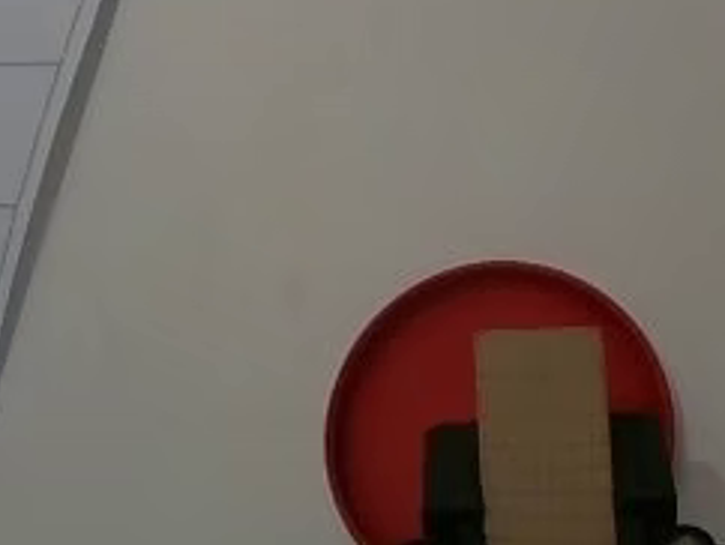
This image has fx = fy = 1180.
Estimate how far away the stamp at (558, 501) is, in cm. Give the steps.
Actual span ≈ 1.7 cm
Endpoints: (485, 507), (613, 498)
Apparent span = √((613 - 485)² + (507 - 498)²) = 128 px
Depth = focal length × actual span / apparent span = 1180 × 1.7 / 128 = 15.7 cm
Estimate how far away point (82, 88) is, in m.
0.268
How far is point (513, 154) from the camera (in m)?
0.251
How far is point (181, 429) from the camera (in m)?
0.236
